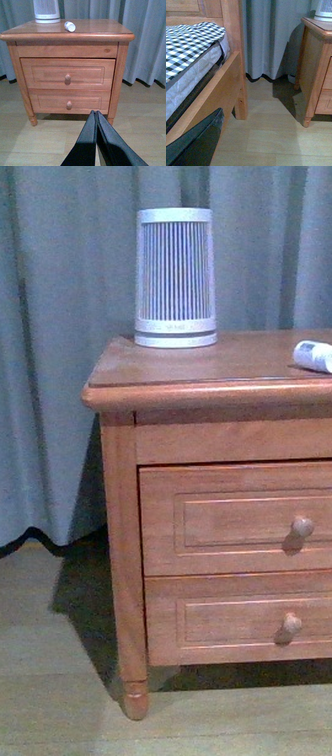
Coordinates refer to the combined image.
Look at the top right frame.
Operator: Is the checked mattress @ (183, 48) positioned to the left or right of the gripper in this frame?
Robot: left
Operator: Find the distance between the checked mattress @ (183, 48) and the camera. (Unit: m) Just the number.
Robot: 0.30
